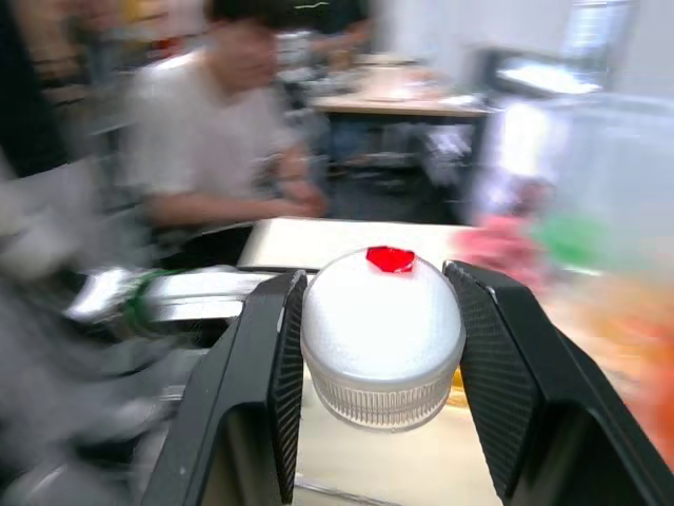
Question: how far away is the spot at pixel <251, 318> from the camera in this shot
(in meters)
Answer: 0.071

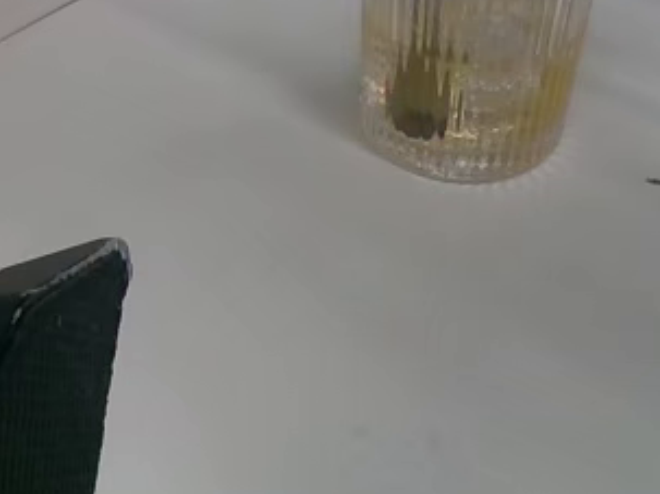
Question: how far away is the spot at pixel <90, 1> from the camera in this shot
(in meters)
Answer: 0.347

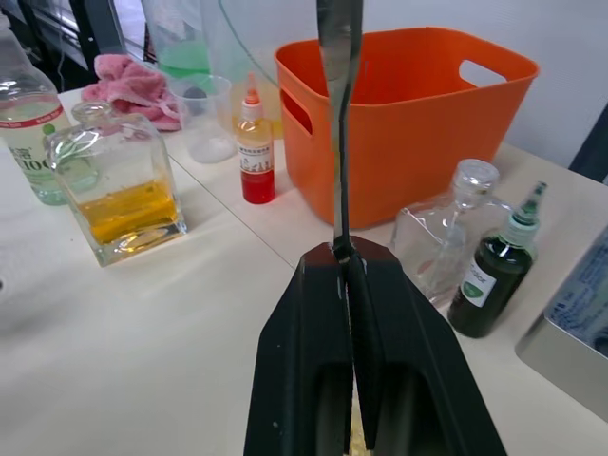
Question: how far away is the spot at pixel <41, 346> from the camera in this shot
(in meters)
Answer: 0.293

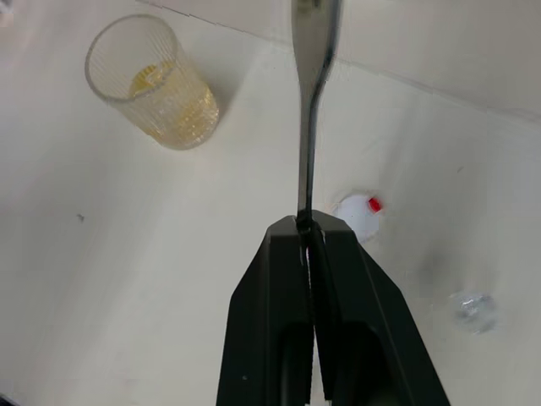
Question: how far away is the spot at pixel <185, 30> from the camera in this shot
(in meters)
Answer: 0.336

